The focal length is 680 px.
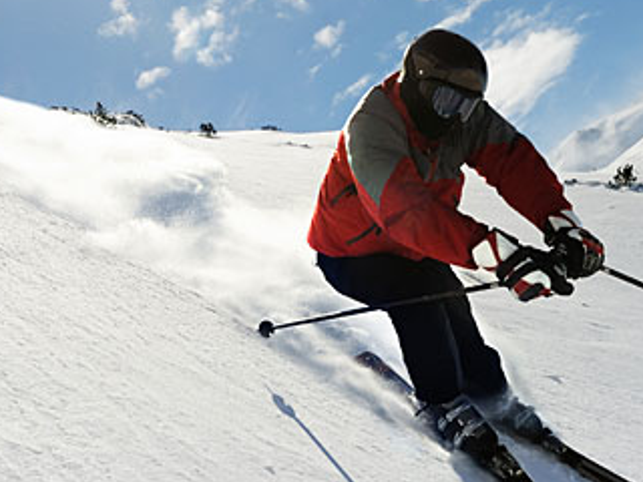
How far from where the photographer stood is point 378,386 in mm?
3651

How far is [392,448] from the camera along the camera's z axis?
285cm

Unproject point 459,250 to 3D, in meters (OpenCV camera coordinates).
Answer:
(0.57, 0.05, 3.15)

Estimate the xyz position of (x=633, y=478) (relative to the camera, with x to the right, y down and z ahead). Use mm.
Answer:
(1362, 1082, 3318)

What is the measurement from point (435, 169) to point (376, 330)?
3.96 ft

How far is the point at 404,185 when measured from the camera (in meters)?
3.30

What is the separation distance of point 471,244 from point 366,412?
0.89 meters

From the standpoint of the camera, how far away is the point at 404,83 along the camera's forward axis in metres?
3.65

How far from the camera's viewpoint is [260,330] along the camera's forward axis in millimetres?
3768

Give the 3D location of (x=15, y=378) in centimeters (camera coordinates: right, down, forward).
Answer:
(-96, 43, 197)

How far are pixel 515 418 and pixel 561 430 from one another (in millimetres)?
596

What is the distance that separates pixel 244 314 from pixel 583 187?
937cm

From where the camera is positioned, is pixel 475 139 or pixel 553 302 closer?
pixel 475 139

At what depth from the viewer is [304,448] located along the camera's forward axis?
2469 mm

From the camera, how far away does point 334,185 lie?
3930mm

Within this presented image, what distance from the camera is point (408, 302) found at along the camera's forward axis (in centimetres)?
336

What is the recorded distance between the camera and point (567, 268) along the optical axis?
3218mm

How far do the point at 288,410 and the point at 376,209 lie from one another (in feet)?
3.56

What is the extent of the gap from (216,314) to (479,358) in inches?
57.4
